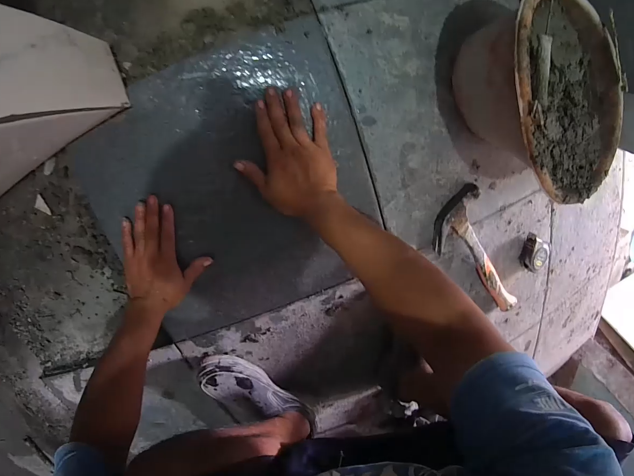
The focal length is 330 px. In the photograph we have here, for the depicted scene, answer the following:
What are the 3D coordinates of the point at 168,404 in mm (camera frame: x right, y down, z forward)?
(-302, 351, 573)

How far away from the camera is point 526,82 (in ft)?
0.846

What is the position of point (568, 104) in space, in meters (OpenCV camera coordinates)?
(0.320, -0.161, 0.297)

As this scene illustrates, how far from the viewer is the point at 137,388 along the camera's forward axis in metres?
0.369

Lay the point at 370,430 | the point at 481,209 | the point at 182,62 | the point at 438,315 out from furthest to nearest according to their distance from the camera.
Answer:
the point at 370,430 → the point at 481,209 → the point at 182,62 → the point at 438,315

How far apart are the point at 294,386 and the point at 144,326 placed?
1.082ft

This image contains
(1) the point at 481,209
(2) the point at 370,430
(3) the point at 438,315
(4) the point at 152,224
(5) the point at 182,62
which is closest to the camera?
(3) the point at 438,315

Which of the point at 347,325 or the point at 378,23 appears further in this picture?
the point at 347,325

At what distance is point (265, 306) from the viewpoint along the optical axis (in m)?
0.522

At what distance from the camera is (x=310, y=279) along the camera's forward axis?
0.520 m

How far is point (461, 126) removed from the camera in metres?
0.472

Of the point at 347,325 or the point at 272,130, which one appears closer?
the point at 272,130

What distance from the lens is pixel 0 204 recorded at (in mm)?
377

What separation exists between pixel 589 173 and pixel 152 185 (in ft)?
2.077

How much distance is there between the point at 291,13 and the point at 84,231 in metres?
0.461

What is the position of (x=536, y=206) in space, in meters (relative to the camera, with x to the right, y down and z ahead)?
(0.463, -0.061, 0.576)

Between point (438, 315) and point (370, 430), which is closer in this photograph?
point (438, 315)

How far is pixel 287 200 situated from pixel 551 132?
0.328 meters

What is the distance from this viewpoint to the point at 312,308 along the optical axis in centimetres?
54.2

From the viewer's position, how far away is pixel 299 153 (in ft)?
1.329

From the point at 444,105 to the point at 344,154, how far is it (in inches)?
7.14

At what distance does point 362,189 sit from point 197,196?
23.7cm

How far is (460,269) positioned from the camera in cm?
58.3
